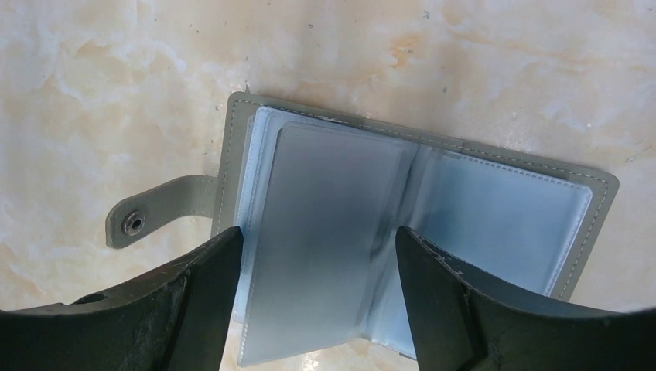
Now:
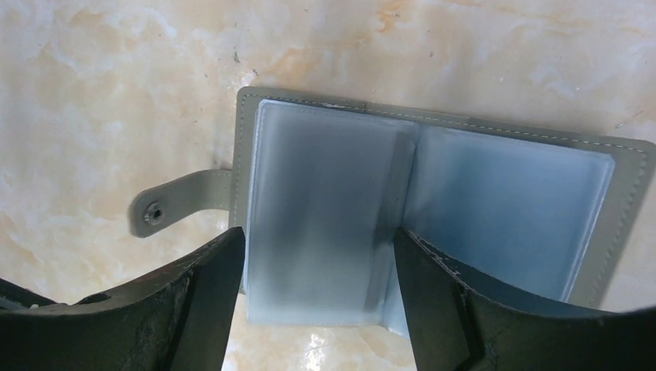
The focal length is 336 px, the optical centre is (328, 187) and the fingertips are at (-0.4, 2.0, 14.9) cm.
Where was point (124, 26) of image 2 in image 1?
[131, 59]
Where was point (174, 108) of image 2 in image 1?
[184, 140]
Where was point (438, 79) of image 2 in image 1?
[450, 113]
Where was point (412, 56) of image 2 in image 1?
[425, 91]
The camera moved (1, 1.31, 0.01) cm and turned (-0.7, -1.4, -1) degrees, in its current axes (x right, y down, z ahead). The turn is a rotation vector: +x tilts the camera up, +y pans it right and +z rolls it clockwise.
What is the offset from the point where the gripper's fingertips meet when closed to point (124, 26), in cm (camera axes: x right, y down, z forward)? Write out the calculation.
Same point in image 1: (131, 59)
Lens distortion: small
With the camera's turn undone = (131, 59) rotated by (0.7, 1.4, 1) degrees = (143, 53)
Parallax in y = 53 - 26 = 27 px
Pixels from centre = 53 - 187 = -134 px
Depth = (focal length * move down - pixels from centre * move ahead) / parallax = (336 * 1.31 - (-134) * 0.01) / 27 = (440.16 - (-1.34)) / 27 = 441.5 / 27 = 16.4 cm
Right of the camera ~ -10.2 cm
Down from the camera ~ -8.0 cm
From the fingertips = (right, down, depth) - fingertips = (-10.2, -8.0, 16.4) - (-0.4, 2.0, 14.9) = (-9.8, -10.0, 1.5) cm
Between the fingers? no
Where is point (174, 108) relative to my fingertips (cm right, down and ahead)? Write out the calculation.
Same point in image 1: (184, 140)
Lens distortion: small
With the camera's turn undone = (184, 140) rotated by (0.7, 1.4, 1) degrees = (194, 134)
Parallax in y = 134 - 108 = 26 px
Pixels from centre = 134 - 187 = -53 px
Depth = (focal length * move down - pixels from centre * move ahead) / parallax = (336 * 1.31 - (-53) * 0.01) / 26 = (440.16 - (-0.53)) / 26 = 440.69 / 26 = 16.9 cm
Right of the camera = (x - centre x) * depth / focal length = (174 - 328) * 16.9 / 336 = -7.7 cm
Down from the camera = (y - centre y) * depth / focal length = (108 - 187) * 16.9 / 336 = -4.0 cm
From the fingertips = (right, down, depth) - fingertips = (-7.7, -4.0, 16.9) - (-0.4, 2.0, 14.9) = (-7.3, -6.0, 2.0) cm
Between the fingers? no
